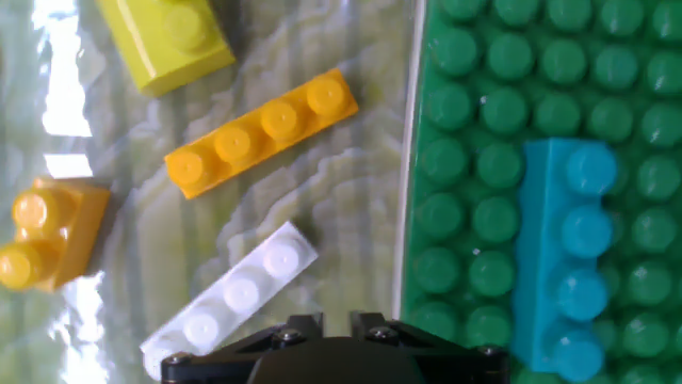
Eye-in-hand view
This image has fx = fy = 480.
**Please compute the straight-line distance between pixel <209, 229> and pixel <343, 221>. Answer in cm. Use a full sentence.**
A string stretched from pixel <209, 229> to pixel <343, 221> would measure 9.3 cm.

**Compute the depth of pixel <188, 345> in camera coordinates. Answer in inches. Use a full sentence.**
Pixel <188, 345> has a depth from the camera of 11.7 in.

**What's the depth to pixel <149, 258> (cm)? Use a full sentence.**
The z-distance from the camera to pixel <149, 258> is 32.9 cm.

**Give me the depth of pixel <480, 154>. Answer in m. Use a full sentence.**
Pixel <480, 154> is at a depth of 0.283 m.

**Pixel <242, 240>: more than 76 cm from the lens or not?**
no

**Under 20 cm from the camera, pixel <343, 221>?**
no

